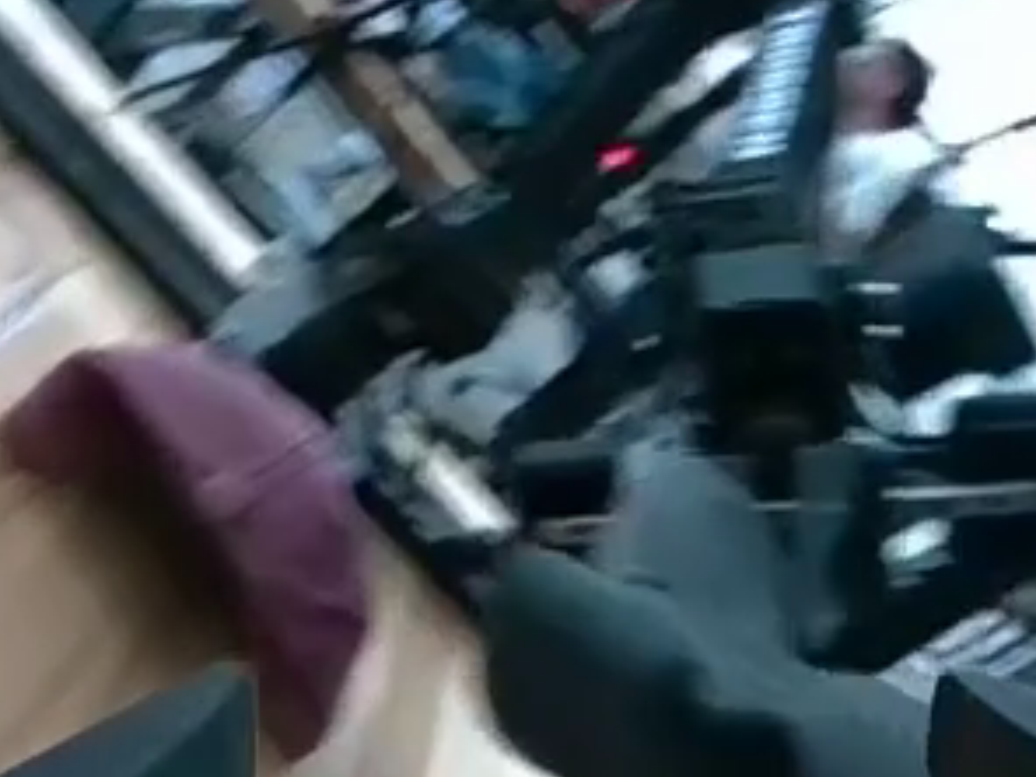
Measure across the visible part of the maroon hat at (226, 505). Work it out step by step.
Physical span ≈ 16.1 cm
Opposite edges: (86, 353), (359, 649)
Span in pixels = √((359 - 86)² + (649 - 353)²) = 403 px
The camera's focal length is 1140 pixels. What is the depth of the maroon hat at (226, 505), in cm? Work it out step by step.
Depth = focal length · physical span / span in pixels = 1140 · 16.1 / 403 = 45.5 cm
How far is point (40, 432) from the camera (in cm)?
47.0
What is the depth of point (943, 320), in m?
0.44
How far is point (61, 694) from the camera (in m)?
0.42
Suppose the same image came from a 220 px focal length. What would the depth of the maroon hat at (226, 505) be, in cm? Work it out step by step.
Depth = focal length · physical span / span in pixels = 220 · 16.1 / 403 = 8.8 cm
